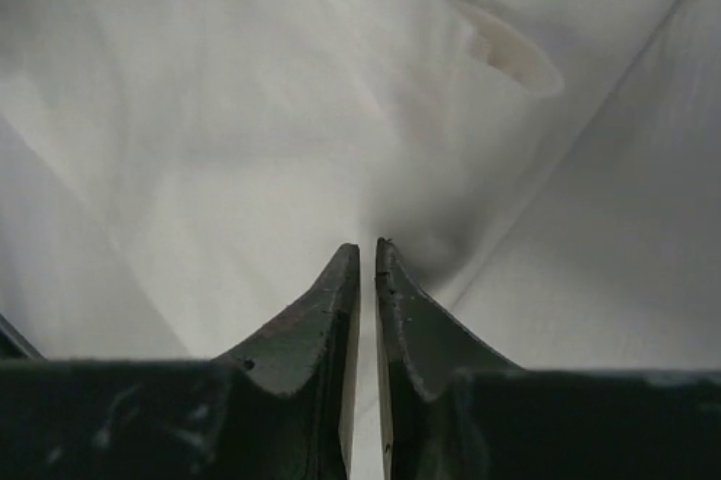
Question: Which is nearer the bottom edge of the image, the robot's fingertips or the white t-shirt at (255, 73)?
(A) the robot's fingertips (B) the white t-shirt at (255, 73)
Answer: (A)

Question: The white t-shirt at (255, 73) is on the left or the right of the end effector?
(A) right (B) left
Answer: (B)

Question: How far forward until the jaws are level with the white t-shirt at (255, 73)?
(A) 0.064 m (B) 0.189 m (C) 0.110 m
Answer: (A)

